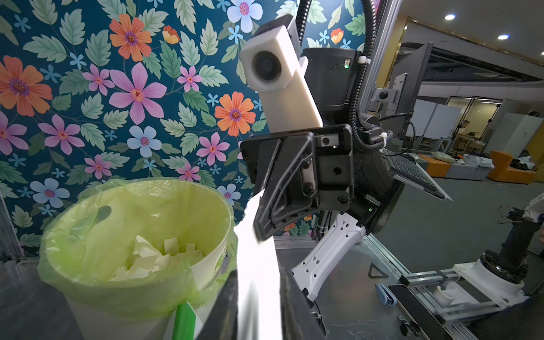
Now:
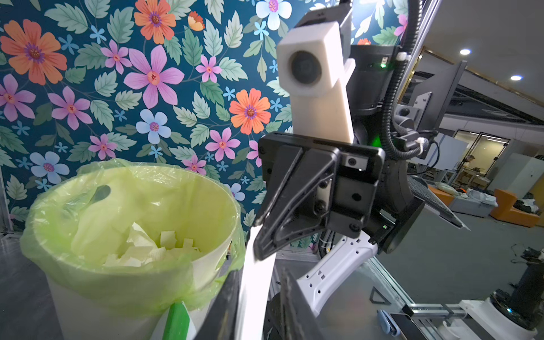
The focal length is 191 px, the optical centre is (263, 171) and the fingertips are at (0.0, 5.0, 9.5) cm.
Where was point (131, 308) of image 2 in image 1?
[142, 313]
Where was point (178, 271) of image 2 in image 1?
[179, 277]
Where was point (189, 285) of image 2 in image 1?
[192, 286]
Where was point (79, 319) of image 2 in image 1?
[99, 329]
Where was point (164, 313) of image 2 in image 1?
[172, 313]
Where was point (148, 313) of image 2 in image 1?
[158, 315]
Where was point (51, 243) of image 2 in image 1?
[65, 267]
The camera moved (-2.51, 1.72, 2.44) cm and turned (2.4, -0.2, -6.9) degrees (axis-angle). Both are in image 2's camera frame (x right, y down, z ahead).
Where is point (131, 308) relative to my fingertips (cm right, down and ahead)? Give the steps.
Same point in image 1: (142, 313)
Lens distortion: small
Corrected for the turn = (142, 313) rotated by (-2.4, 0.2, 6.9) degrees = (122, 309)
Shift in x = 122 − 131 = -9 px, too small to triangulate
Depth by eye ≈ 20.6 cm
Right of the camera ≈ -14.3 cm
Down from the camera ≈ 13.9 cm
From the fingertips = (right, down, depth) − fingertips = (-14.3, 13.9, 20.6) − (0.0, 5.0, 9.5) = (-14.3, 8.9, 11.1) cm
Between the fingers? no
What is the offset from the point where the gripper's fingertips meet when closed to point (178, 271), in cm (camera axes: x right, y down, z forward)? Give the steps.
Same point in image 1: (179, 277)
Lens distortion: small, but non-square pixels can throw off triangulation
Depth by eye ≈ 21.1 cm
Right of the camera ≈ -9.3 cm
Down from the camera ≈ 10.4 cm
From the fingertips = (right, down, depth) − fingertips = (-9.3, 10.4, 21.1) − (0.0, 5.0, 9.5) = (-9.3, 5.4, 11.6) cm
Between the fingers? no
